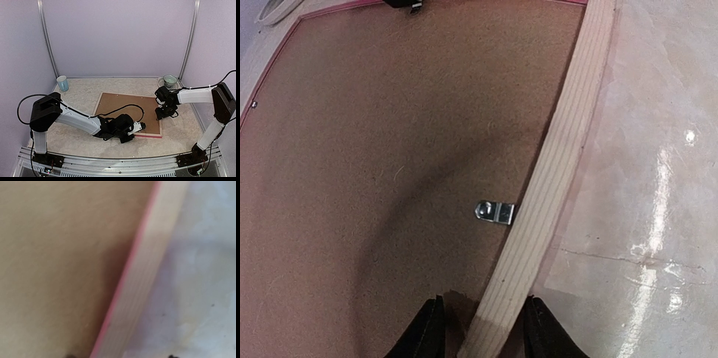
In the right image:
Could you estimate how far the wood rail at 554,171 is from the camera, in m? Estimated at 0.103 m.
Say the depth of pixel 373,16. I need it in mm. I'd estimate 166 mm.
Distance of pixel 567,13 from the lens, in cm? Looks like 12.3 cm.
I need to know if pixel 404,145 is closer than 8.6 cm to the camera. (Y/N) N
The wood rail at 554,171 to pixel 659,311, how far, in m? I'd say 0.076 m.
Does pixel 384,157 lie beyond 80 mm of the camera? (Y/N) Y
